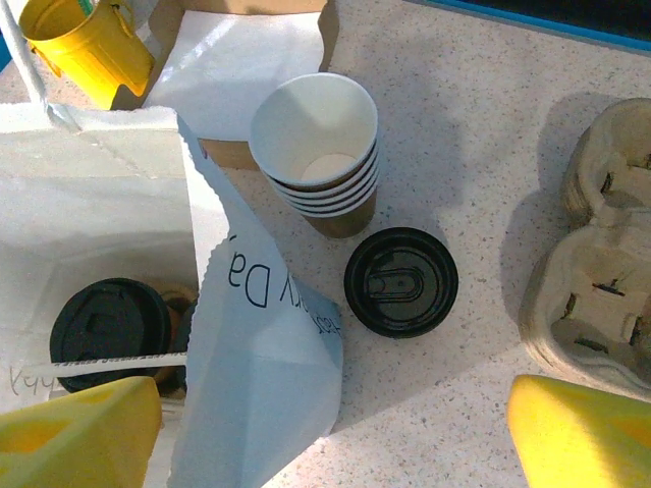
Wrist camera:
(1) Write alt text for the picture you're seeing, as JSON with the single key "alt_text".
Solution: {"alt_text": "Top-down view of a white paper bag, stacked paper cups, a black lid and a moulded cup carrier on a speckled table, with yellow gripper fingers at the bottom corners."}
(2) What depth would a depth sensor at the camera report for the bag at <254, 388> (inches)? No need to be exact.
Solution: 6 in
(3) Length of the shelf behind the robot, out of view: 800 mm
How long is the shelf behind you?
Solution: 800 mm
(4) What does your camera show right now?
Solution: A speckled pale tabletop holds a white paper bag with black-lidded items inside, a stack of paper cups, a black lid, a moulded cup carrier, a shallow cardboard box and a small yellow bucket.
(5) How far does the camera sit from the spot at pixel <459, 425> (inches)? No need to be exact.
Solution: 12 in
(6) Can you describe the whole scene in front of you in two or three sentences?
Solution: I'm looking down at a pale speckled surface with takeaway drink supplies on it. An open white paper bag with black-lidded items inside stands on the left, next to a stack of paper cups and a black plastic lid, with a moulded cup carrier on the right. Behind them are a cardboard box lined with white paper and a small yellow bucket, and my yellow gripper fingers show at the bottom corners.
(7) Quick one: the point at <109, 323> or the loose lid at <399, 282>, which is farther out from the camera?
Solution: the loose lid
